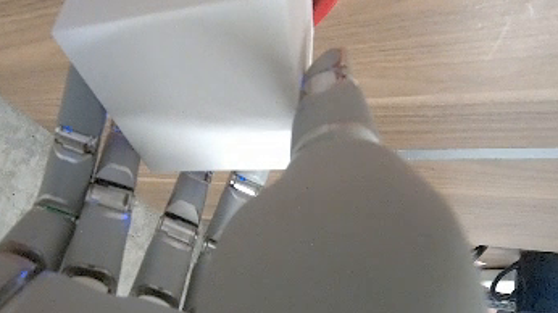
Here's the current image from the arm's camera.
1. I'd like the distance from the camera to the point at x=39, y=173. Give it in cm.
I'd say 44.4 centimetres.
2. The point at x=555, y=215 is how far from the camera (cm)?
Depth: 46.6 centimetres.
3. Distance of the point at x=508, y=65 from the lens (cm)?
I'd say 28.7 centimetres.
